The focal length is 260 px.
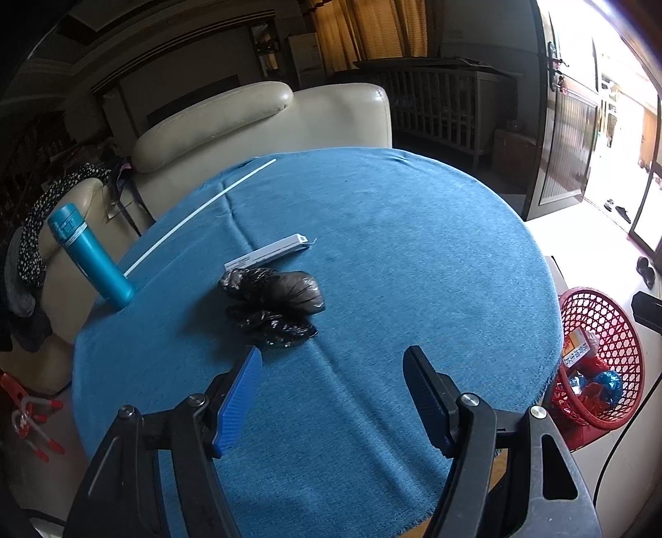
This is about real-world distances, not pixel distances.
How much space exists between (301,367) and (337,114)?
770 millimetres

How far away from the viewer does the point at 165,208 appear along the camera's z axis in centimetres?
63.4

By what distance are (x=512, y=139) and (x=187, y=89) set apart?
4.332 metres

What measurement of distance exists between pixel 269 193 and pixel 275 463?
0.490 meters

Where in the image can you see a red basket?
[603, 353]

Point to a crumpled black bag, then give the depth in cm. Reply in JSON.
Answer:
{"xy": [275, 300], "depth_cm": 24.9}

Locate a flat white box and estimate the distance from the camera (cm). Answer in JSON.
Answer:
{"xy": [269, 255], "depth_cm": 30.5}

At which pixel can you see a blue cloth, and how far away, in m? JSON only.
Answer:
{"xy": [414, 257], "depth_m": 0.304}

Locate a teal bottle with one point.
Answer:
[89, 257]

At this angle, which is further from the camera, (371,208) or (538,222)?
(538,222)

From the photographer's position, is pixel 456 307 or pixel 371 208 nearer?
pixel 456 307

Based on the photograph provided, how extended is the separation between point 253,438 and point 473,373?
0.673ft

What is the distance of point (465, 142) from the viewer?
147.6 centimetres

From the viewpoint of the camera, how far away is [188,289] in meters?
0.343

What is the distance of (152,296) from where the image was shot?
0.353m

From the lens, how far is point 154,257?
0.439 meters

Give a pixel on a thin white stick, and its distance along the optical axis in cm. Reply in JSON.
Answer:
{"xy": [201, 208], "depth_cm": 54.0}

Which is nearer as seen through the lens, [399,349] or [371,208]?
[399,349]

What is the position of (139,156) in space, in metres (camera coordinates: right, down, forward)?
(-0.544, -0.364, 0.499)

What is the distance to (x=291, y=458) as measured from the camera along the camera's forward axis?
0.569 ft

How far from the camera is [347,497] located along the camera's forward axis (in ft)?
0.476

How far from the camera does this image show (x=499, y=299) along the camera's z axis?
0.237 metres

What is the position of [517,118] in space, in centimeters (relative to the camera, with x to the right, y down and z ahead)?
(152.1, -135.4, 130.3)
